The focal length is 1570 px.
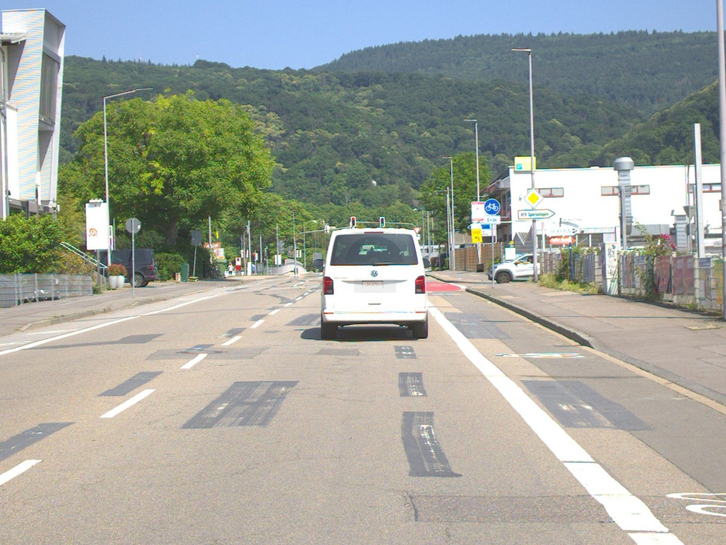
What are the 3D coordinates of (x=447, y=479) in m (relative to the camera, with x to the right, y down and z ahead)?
(0.57, 1.39, 10.60)

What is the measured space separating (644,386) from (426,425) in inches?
197

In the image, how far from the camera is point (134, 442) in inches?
500

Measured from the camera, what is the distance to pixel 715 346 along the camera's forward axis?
76.4 feet

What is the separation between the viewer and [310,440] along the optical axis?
12713 mm

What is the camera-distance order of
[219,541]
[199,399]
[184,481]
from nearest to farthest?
[219,541], [184,481], [199,399]

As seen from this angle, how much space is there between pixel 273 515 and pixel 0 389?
32.1 ft

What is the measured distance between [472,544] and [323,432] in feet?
17.0

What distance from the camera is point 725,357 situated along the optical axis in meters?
21.3

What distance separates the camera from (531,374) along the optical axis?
1951cm

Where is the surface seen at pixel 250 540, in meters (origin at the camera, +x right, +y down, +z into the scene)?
(-0.60, 1.41, 8.37)

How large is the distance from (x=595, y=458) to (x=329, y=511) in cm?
302

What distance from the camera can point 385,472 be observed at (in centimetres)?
1101

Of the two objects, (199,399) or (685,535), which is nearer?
(685,535)

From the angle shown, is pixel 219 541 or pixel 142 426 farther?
pixel 142 426

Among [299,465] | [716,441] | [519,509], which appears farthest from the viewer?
[716,441]

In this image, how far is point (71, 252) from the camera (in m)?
68.5

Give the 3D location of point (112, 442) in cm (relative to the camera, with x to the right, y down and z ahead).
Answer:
(-203, 136, 1275)

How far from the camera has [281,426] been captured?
13.8 metres

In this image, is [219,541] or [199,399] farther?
[199,399]

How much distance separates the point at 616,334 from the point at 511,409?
11.4m

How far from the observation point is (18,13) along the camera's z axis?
239 feet

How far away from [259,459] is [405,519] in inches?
104
